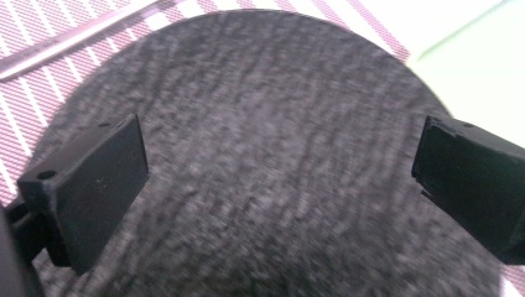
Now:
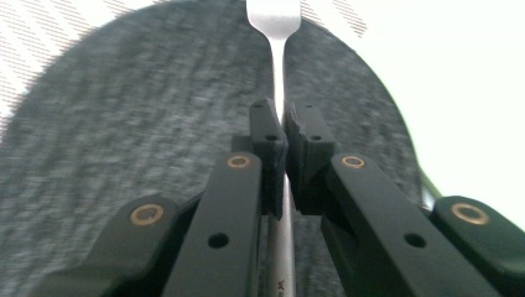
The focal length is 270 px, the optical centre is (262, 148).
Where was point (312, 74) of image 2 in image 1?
[362, 86]
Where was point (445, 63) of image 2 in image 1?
[493, 91]
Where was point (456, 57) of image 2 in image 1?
[505, 86]
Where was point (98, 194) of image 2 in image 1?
hidden
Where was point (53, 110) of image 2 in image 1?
[109, 95]
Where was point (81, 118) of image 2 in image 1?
[132, 106]
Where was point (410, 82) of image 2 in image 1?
[459, 106]
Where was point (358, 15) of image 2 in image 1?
[401, 44]
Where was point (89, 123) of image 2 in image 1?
[140, 112]
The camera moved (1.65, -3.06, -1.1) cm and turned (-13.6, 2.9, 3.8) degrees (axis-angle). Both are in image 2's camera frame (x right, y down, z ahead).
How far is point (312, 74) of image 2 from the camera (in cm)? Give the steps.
Same point in image 1: (362, 86)
Lens distortion: small
Corrected for the turn = (362, 86) rotated by (13.6, -2.9, -3.8) degrees = (348, 8)
Shift in y = 8 - 74 = -66 px
Pixels from centre = 8 - 148 = -140 px
Depth = (focal length * move down - pixels from centre * move ahead) / shift = (270 * (-3.06) - (-140) * (-1.1)) / (-66) = (-826.2 - 154) / (-66) = -980.2 / (-66) = 14.9 cm
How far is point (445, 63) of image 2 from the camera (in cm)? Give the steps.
Same point in image 1: (493, 91)
Lens distortion: small
Corrected for the turn = (493, 91) rotated by (13.6, -2.9, -3.8) degrees = (483, 7)
Shift in y = 7 - 63 = -56 px
Pixels from centre = 7 - 148 = -141 px
Depth = (focal length * move down - pixels from centre * move ahead) / shift = (270 * (-3.06) - (-141) * (-1.1)) / (-56) = (-826.2 - 155.1) / (-56) = -981.3 / (-56) = 17.5 cm
